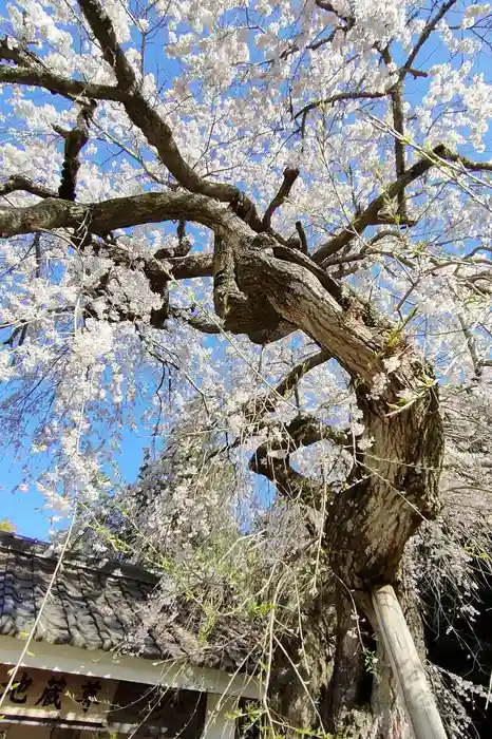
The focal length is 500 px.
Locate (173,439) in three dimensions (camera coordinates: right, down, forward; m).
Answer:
(-0.61, 0.59, 4.16)

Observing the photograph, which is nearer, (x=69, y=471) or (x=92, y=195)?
(x=69, y=471)

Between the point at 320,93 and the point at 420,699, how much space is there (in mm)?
3975

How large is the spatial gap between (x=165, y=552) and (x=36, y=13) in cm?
411

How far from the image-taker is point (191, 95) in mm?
4062

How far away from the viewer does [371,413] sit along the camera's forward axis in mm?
2303

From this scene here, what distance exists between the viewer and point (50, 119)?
14.6 ft

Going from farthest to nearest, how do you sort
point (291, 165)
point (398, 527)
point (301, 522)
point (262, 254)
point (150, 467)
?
point (150, 467), point (291, 165), point (301, 522), point (262, 254), point (398, 527)

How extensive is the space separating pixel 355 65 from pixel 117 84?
2.00 m

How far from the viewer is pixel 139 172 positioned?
4.95 metres

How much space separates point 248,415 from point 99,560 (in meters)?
2.76

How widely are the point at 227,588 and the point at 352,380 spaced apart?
5.71 ft

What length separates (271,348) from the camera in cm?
486

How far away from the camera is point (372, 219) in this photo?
3707 mm

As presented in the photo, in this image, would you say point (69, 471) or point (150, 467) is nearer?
point (69, 471)

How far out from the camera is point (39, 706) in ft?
12.1

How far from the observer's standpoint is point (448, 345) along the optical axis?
4016 millimetres

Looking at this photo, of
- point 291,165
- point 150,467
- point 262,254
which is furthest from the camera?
point 150,467

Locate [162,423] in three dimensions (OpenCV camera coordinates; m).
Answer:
(-0.77, 0.50, 4.56)

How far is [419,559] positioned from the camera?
390 cm

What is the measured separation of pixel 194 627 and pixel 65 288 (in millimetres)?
3210

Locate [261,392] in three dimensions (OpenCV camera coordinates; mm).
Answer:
(98, 145, 3158)

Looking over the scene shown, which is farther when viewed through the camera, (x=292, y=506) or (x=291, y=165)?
(x=291, y=165)
